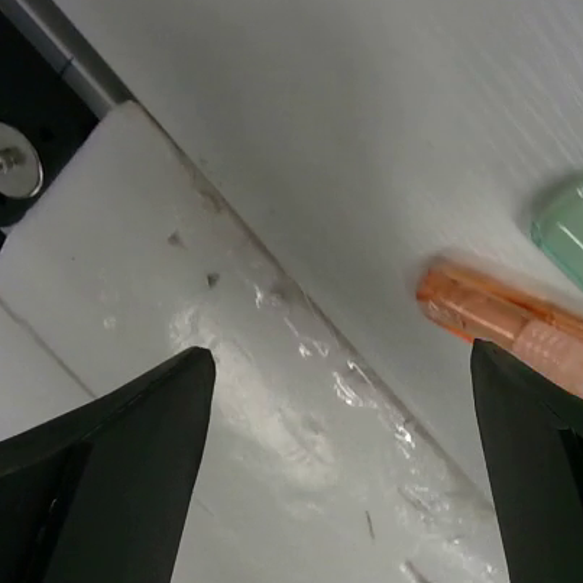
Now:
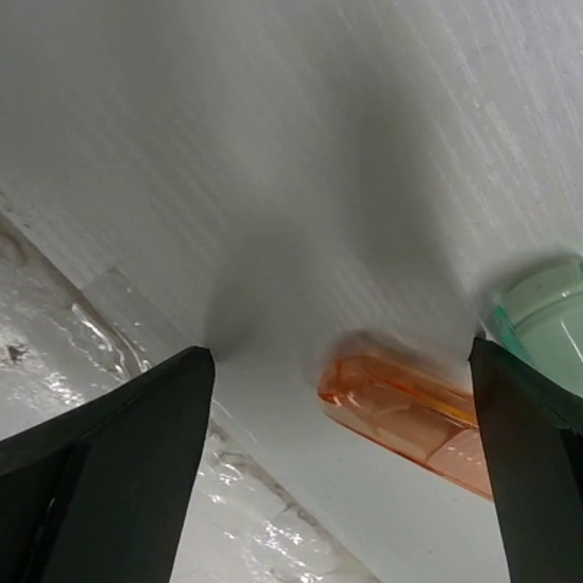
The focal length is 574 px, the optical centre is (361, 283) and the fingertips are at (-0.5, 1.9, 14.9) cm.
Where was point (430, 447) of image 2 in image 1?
[512, 332]
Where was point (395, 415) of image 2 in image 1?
[479, 309]
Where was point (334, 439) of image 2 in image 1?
[435, 341]
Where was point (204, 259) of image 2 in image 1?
[332, 201]
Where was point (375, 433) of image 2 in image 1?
[465, 329]
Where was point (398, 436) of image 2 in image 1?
[484, 327]
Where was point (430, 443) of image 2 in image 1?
[511, 329]
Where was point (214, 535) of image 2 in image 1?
[351, 449]
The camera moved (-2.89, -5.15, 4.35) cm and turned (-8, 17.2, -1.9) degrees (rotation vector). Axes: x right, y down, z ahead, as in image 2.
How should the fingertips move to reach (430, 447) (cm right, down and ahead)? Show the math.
In image 1: (512, 332)
Lens distortion: small
Corrected for the turn = (512, 332) rotated by (8, -17.2, 1.9) degrees = (336, 253)
Shift in y = 253 - 447 = -194 px
Pixels from centre = 253 - 283 = -30 px
Depth = (focal length * move down - pixels from centre * move ahead) / shift = (574 * (-5.15) - (-30) * 4.35) / (-194) = (-2956.1 - (-130.5)) / (-194) = -2825.6 / (-194) = 14.6 cm
Right of the camera = (x - centre x) * depth / focal length = (430 - 361) * 14.6 / 574 = 1.8 cm
Down from the camera = (y - centre y) * depth / focal length = (447 - 283) * 14.6 / 574 = 4.2 cm
Offset = (right, down, depth) - fingertips = (1.8, 4.2, 14.6) - (-0.5, 1.9, 14.9) = (2.3, 2.3, -0.3) cm
Between the fingers? maybe
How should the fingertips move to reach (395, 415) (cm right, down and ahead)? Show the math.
In image 1: (479, 309)
Lens distortion: small
Corrected for the turn = (479, 309) rotated by (8, -17.2, 1.9) degrees = (305, 229)
Shift in y = 229 - 415 = -186 px
Pixels from centre = 229 - 283 = -54 px
Depth = (focal length * move down - pixels from centre * move ahead) / shift = (574 * (-5.15) - (-54) * 4.35) / (-186) = (-2956.1 - (-234.9)) / (-186) = -2721.2 / (-186) = 14.6 cm
Right of the camera = (x - centre x) * depth / focal length = (395 - 361) * 14.6 / 574 = 0.9 cm
Down from the camera = (y - centre y) * depth / focal length = (415 - 283) * 14.6 / 574 = 3.4 cm
Offset = (right, down, depth) - fingertips = (0.9, 3.4, 14.6) - (-0.5, 1.9, 14.9) = (1.4, 1.5, -0.3) cm
Between the fingers? yes
